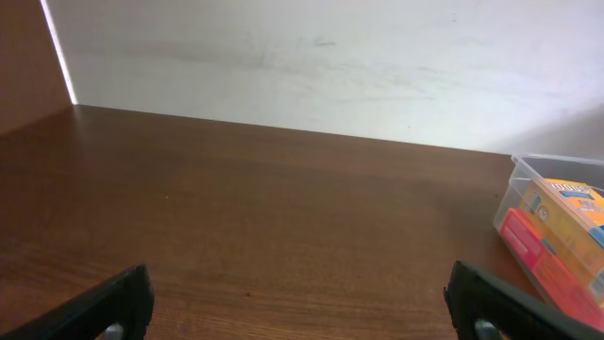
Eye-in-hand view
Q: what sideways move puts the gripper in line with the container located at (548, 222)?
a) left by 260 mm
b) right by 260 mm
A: b) right by 260 mm
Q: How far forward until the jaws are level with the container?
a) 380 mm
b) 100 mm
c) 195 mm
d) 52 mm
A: c) 195 mm
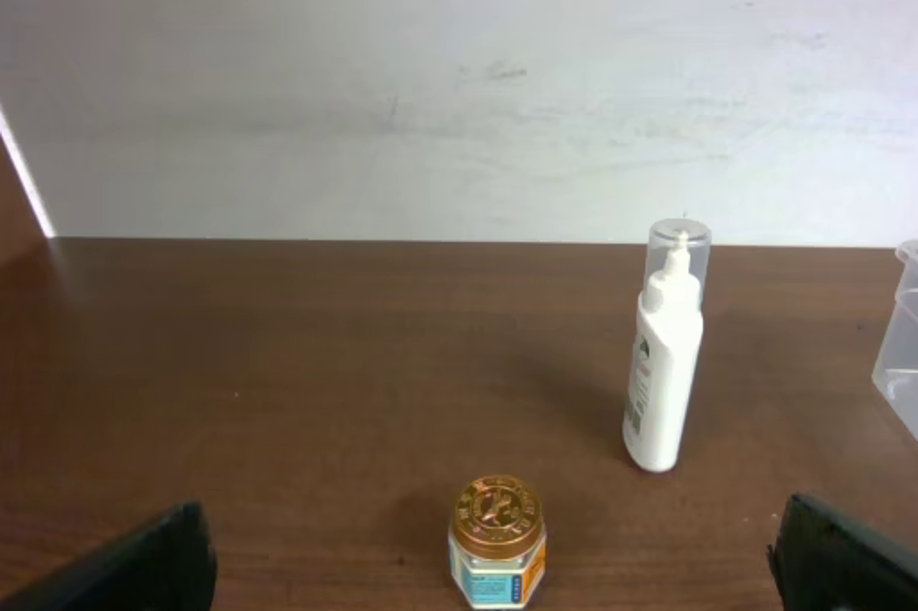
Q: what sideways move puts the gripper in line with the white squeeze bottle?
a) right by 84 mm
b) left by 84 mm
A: a) right by 84 mm
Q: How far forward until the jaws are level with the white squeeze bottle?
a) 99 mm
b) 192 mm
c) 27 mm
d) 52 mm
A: b) 192 mm
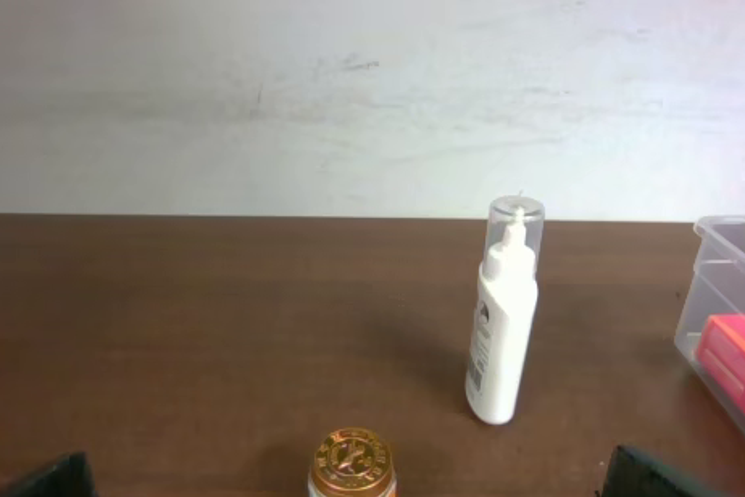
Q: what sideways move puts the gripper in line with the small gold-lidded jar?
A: left by 3 mm
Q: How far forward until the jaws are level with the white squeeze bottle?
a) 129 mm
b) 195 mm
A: b) 195 mm
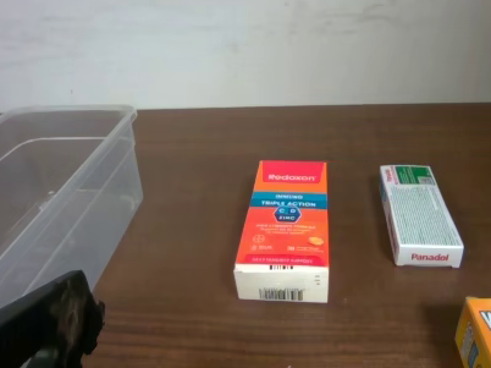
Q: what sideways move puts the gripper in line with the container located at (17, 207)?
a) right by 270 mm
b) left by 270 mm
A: b) left by 270 mm
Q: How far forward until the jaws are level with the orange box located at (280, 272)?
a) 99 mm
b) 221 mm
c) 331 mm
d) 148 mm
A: d) 148 mm
